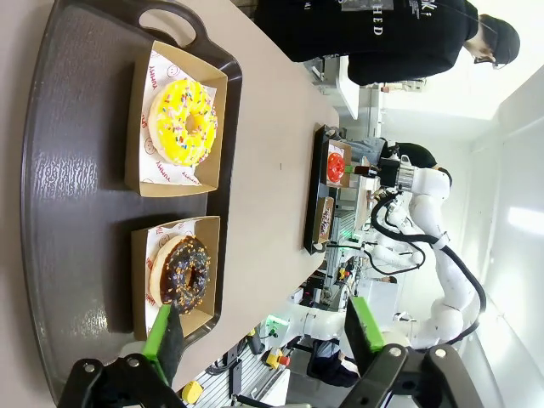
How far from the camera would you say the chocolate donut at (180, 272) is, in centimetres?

32.6 centimeters

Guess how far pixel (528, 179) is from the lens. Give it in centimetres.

248.8 centimeters

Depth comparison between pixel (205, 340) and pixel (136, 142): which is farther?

pixel (205, 340)

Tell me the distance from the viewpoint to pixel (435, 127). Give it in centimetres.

403.9 centimeters

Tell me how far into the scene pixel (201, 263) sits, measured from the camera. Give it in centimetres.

36.5 centimeters

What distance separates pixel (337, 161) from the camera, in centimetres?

93.0 centimeters

